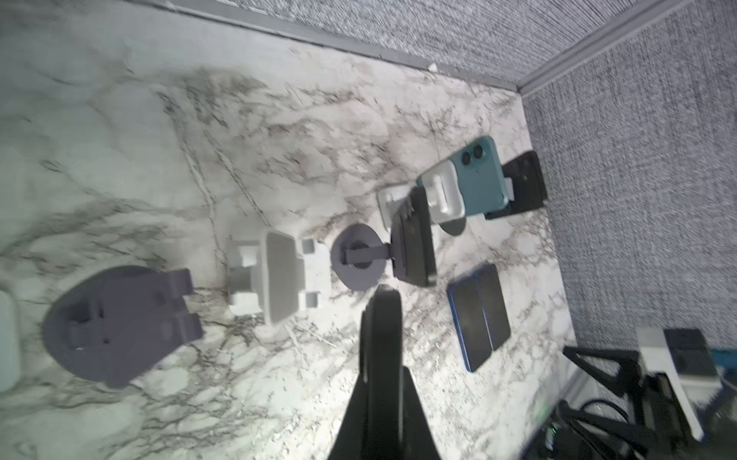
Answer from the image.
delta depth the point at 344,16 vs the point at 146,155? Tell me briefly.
Relative to the point at 146,155, the point at 344,16 is further back by 144 mm.
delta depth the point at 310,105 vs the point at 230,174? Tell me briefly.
Relative to the point at 230,174, the point at 310,105 is further back by 64 mm.
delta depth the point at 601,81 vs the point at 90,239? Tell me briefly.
Relative to the point at 90,239, the point at 601,81 is further back by 404 mm.
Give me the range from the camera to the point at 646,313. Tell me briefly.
Relative to the camera, the point at 646,313 sits at a depth of 626 mm.
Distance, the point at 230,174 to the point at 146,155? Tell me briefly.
distance from the point at 230,174 to the point at 146,155 is roughly 69 mm
